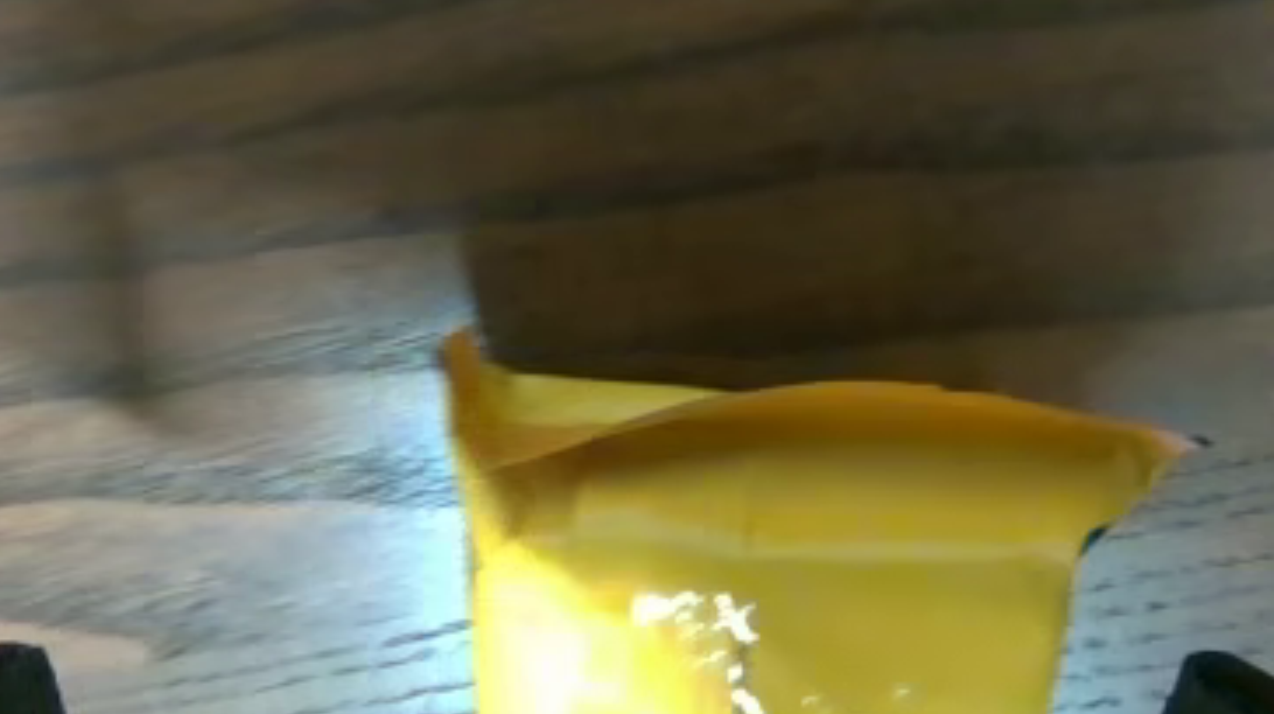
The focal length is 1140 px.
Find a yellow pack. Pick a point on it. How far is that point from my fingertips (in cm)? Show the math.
Where the fingertips would meet: at (589, 708), depth ≈ 9.5 cm
Yellow pack: at (775, 561), depth ≈ 9.2 cm
Forward = object depth - fingertip depth = 9.2 - 9.5 = -0.3 cm
Right of the fingertips ≈ 1.5 cm
Down from the fingertips ≈ -1.3 cm
Distance = √(forward² + right² + down²) = √((-0.3)² + 1.5² + (-1.3)²) = 2.0 cm
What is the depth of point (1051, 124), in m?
0.103
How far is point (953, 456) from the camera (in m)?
0.091
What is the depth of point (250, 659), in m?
0.129
